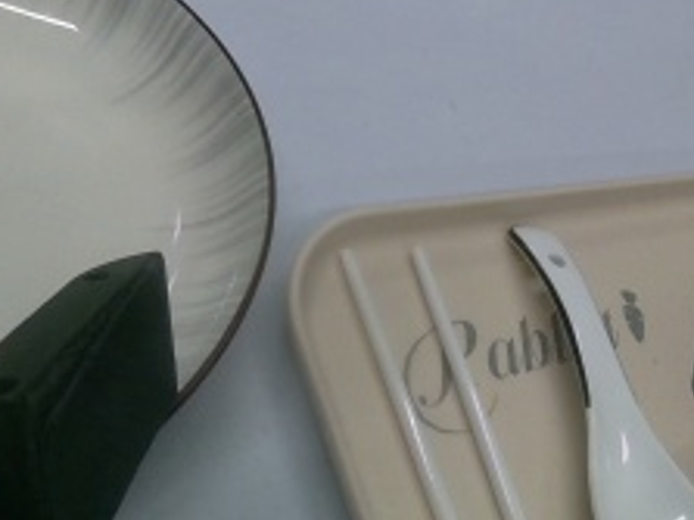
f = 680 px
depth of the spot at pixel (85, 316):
7.9cm
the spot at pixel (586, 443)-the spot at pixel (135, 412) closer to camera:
the spot at pixel (135, 412)
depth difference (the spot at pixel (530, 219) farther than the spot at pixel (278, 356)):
5.6cm
